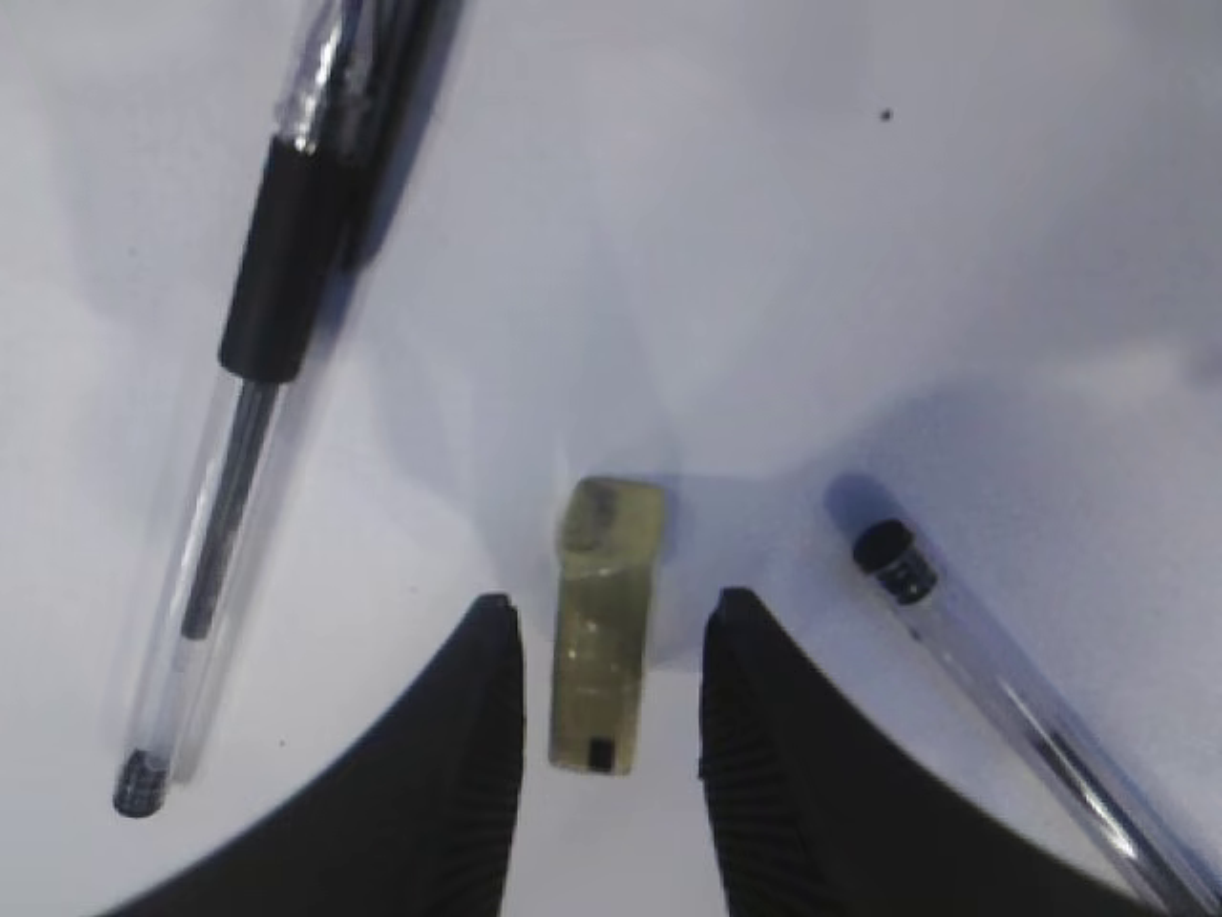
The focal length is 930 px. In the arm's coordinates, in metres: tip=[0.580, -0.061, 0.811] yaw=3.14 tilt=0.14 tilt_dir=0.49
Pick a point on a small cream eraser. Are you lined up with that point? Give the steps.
Small cream eraser: pixel (608, 631)
Where the gripper would land: (605, 619)
Offset right in the picture: about 0.001 m
Offset up in the picture: about 0.003 m
Picture right, in the arm's axes = (cos(yaw), sin(yaw)) = (cos(3.14), sin(3.14)) = (-1.000, 0.002)
Picture up, in the arm's axes = (-sin(yaw), cos(yaw)) = (-0.002, -1.000)
Move = offset right * picture right + offset up * picture up = 0.001 * (-1.000, 0.002) + 0.003 * (-0.002, -1.000) = (-0.001, -0.003) m
New position = tip + move = (0.580, -0.061) + (-0.001, -0.003) = (0.579, -0.064) m
Length of the move = sqrt((-0.001)^2 + (-0.003)^2) = 0.003 m
Lined up (within 0.02 m)? 0.003 < 0.02, so yes
